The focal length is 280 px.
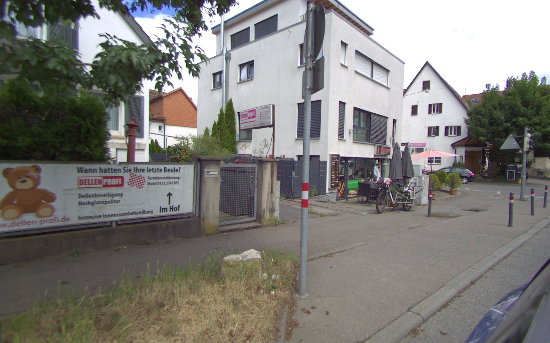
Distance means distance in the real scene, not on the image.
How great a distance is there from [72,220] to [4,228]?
2.50 ft

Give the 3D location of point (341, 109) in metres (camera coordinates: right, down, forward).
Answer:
(3.33, -2.70, 13.50)

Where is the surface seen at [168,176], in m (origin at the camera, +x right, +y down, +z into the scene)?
(-1.86, 0.14, 5.15)

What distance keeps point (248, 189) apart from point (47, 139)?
366cm

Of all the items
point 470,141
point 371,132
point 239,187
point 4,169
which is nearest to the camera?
point 4,169

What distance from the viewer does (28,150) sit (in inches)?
176

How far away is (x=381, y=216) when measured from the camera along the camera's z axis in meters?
8.33

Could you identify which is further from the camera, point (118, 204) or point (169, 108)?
point (169, 108)

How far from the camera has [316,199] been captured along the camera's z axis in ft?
38.3

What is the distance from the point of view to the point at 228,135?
52.6 ft

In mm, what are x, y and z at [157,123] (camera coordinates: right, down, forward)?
(-11484, -4382, 28770)

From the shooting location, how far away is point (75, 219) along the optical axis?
434 centimetres

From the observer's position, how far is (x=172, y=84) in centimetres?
186

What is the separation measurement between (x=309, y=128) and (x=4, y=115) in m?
11.0

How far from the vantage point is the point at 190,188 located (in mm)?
5457

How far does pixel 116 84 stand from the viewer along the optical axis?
1.80 m

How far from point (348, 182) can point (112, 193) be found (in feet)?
39.0

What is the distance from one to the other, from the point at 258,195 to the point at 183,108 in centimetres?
2634

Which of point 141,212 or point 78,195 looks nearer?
point 78,195

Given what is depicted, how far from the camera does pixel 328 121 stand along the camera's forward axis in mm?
12618

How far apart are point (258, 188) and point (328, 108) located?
289 inches

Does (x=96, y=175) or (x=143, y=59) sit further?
(x=96, y=175)

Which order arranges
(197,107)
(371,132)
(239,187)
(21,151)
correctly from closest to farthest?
1. (21,151)
2. (239,187)
3. (371,132)
4. (197,107)
